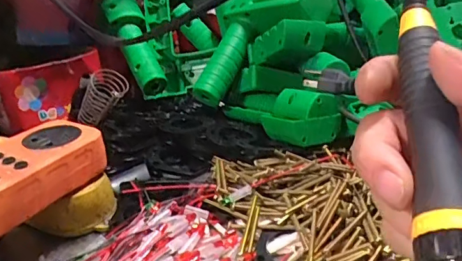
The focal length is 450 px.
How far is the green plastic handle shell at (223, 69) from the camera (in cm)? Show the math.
Endpoints: (246, 29), (202, 102)
True size ≈ 9.1 cm
Size in pixels = √((246 - 202)² + (102 - 29)²) = 85 px
Depth = focal length × true size / size in pixels = 450 × 9.1 / 85 = 48.2 cm
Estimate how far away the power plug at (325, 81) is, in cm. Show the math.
Endpoints: (303, 79), (354, 82)
True size ≈ 4.8 cm
Size in pixels = √((354 - 303)² + (82 - 79)²) = 51 px
Depth = focal length × true size / size in pixels = 450 × 4.8 / 51 = 42.4 cm
